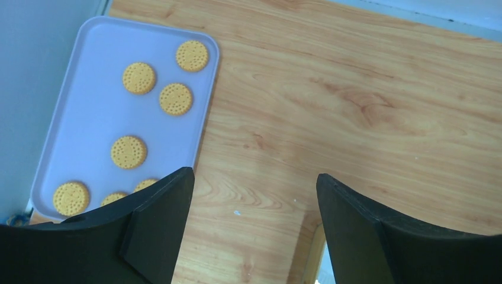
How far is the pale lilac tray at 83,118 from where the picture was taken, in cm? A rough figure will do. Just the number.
38
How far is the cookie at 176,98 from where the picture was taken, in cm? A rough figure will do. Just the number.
38
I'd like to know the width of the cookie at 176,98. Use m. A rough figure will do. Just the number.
0.05
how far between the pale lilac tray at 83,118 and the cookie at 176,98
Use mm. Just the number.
146
